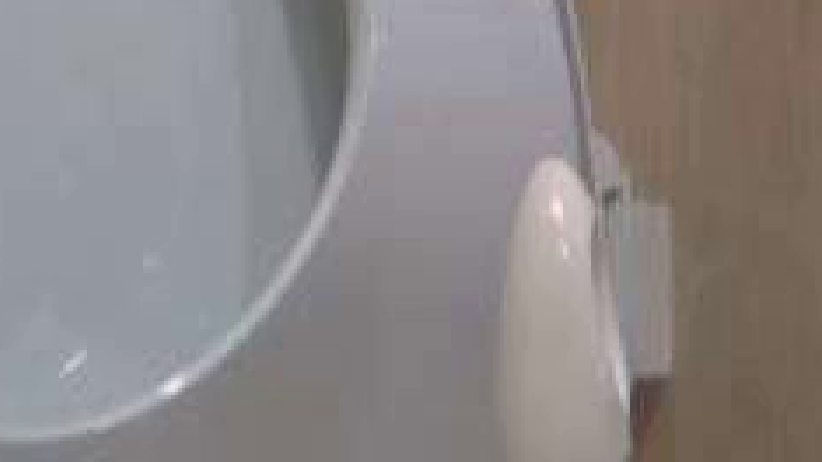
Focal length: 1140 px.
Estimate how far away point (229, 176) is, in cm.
39.2
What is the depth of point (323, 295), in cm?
32.1
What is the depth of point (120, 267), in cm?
36.3
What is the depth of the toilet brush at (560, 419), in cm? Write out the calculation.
Real size ≈ 2.1 cm
Edge pixels: (502, 421), (631, 417)
Size in pixels = √((631 - 502)² + (421 - 417)²) = 129 px
Distance = focal length × real size / size in pixels = 1140 × 2.1 / 129 = 18.6 cm
